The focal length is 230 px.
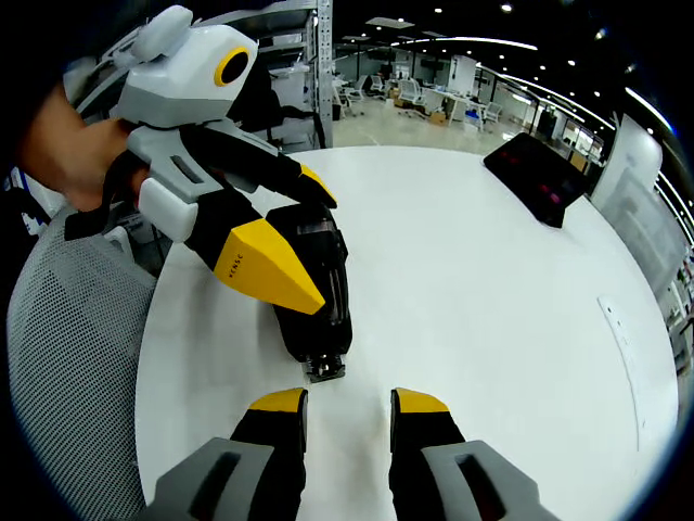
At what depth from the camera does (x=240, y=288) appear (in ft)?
0.29

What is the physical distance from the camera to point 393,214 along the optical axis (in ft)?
0.88

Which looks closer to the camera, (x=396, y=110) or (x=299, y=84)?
(x=299, y=84)

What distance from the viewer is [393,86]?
3421 mm

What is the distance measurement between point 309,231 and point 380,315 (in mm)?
97

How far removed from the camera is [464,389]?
0.465 feet

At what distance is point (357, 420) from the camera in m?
0.13

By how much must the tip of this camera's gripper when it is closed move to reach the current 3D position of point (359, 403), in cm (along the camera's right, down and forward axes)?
(0.3, 2.6, 1.5)

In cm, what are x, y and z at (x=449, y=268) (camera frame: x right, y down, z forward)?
(9.9, -0.7, 21.2)

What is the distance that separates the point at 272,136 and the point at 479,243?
937 mm

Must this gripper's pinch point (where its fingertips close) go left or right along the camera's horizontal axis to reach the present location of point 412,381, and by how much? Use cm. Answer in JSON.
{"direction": "right", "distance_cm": 4.1}

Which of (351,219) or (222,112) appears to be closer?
(222,112)

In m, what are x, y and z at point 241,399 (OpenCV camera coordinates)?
(-0.080, 0.092, 0.138)

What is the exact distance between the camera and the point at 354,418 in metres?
0.13

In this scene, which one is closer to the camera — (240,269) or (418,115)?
(240,269)

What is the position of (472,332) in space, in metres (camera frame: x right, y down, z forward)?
(0.103, 0.048, 0.170)

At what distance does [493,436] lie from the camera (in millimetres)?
114

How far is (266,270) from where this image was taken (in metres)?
0.09

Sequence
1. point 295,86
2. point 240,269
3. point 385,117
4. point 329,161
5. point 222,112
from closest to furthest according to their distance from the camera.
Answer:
point 240,269
point 222,112
point 329,161
point 295,86
point 385,117

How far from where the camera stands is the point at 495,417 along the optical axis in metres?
0.12

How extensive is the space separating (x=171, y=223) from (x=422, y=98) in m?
4.61

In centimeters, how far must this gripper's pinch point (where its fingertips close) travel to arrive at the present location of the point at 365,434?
4.4

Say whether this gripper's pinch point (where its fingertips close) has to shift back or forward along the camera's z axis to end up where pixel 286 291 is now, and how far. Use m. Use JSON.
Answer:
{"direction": "back", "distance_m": 0.035}

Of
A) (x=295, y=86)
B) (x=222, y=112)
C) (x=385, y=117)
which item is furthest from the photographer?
(x=385, y=117)

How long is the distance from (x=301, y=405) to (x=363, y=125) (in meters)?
3.37

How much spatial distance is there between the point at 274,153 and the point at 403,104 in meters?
4.56

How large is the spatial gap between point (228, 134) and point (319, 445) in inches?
8.79
